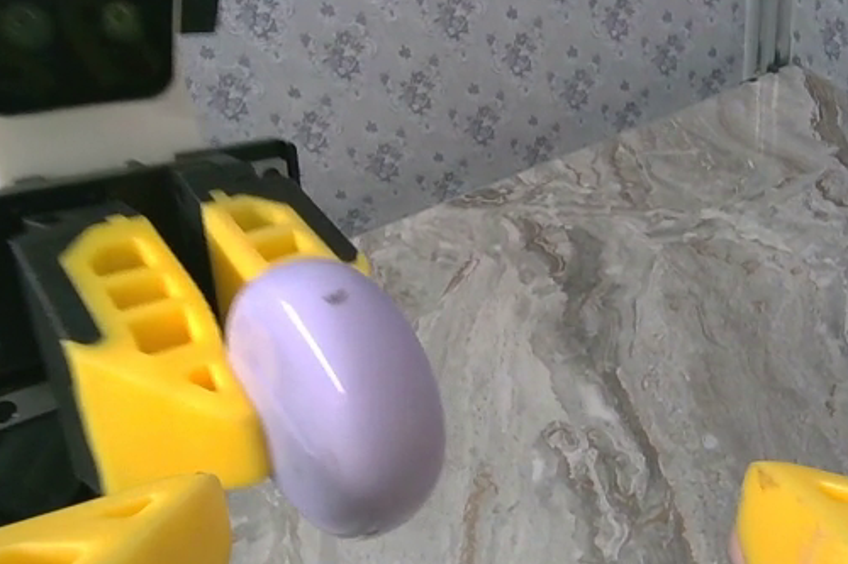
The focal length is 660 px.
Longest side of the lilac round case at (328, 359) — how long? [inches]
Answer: 1.9
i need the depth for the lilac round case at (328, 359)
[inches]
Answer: 4.0
